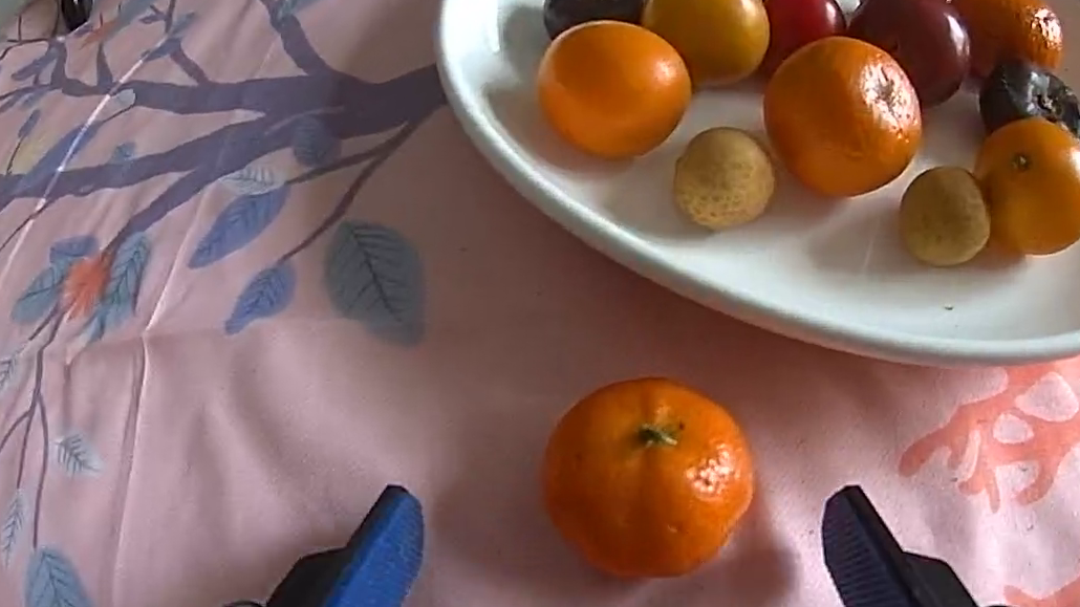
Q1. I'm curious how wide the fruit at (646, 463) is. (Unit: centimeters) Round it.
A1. approx. 4 cm

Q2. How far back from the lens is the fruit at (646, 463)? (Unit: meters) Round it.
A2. approx. 0.10 m

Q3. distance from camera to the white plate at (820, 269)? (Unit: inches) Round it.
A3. approx. 6 in

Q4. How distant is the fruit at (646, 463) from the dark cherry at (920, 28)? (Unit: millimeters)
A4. approx. 150 mm

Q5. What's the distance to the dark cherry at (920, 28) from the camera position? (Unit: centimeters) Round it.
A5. approx. 16 cm

